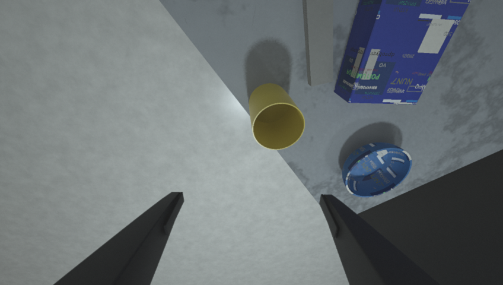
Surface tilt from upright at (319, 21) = 90°
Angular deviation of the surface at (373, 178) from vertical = 39°
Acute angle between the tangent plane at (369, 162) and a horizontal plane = 0°
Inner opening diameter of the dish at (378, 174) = 3.8 inches
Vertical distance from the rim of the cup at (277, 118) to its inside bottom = 2.5 inches
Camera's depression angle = 57°
